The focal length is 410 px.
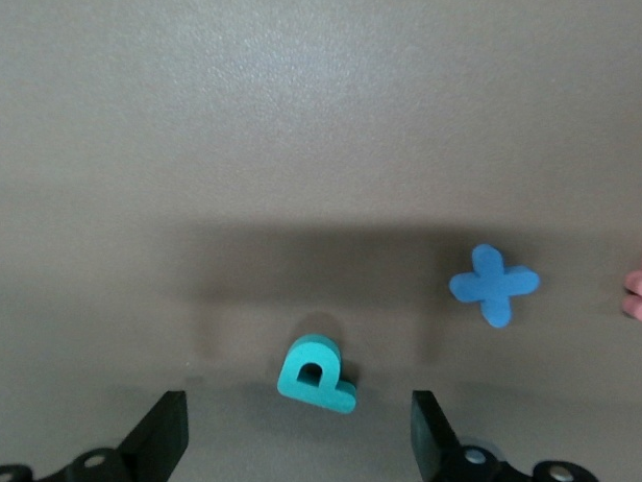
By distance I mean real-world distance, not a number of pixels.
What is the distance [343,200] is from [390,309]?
0.150ft

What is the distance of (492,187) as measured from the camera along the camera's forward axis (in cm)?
14.5

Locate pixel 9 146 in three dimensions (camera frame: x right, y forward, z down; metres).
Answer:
(-0.112, 0.147, -0.034)

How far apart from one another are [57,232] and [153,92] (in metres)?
0.07

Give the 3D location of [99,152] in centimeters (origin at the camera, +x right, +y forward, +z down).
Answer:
(-8.0, 14.6, -3.2)

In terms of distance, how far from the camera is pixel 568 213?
14.6 centimetres

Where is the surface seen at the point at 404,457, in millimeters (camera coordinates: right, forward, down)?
(36, 169, 92)

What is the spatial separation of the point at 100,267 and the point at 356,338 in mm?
103

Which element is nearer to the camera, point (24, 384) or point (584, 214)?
point (584, 214)

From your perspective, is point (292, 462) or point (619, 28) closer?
point (619, 28)

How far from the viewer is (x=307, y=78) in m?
0.14

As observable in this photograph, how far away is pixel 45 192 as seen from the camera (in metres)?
0.15

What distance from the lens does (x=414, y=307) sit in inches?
6.11

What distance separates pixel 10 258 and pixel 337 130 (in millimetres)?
133

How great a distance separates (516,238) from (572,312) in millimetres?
38

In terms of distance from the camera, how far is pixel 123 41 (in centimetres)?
13.8

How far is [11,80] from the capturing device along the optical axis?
0.465 feet

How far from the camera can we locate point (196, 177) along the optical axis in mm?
147

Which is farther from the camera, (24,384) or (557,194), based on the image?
(24,384)

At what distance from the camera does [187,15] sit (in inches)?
5.34

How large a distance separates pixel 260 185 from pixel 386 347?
8.0cm
